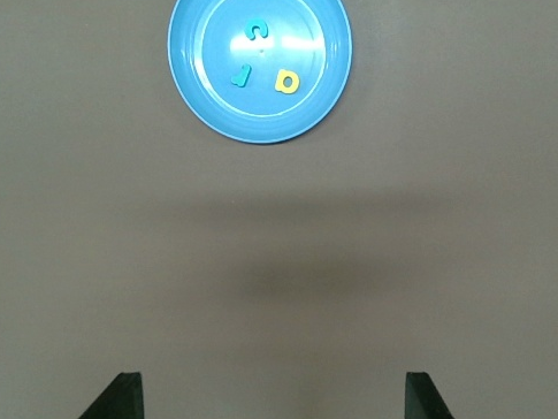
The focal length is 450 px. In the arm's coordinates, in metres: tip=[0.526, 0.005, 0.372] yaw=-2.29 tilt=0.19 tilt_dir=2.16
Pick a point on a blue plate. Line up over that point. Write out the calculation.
Blue plate: at (260, 32)
Spot straight below the gripper: (310, 180)
Offset right in the image ≈ -0.052 m
Offset up in the image ≈ 0.166 m
Image right, in the arm's axes = (cos(yaw), sin(yaw)) = (cos(-2.29), sin(-2.29)) = (-0.659, -0.752)
Image up, in the arm's axes = (-sin(yaw), cos(yaw)) = (0.752, -0.659)
Move = offset right · image right + offset up · image up = -0.052 · (-0.659, -0.752) + 0.166 · (0.752, -0.659) = (0.159, -0.070) m
New position = tip + move = (0.526, 0.005) + (0.159, -0.070) = (0.685, -0.065) m
Distance to move = √(0.159² + (-0.070)²) = 0.174 m
Lined up to begin with (within 0.02 m)? 0.174 ≥ 0.02, so no
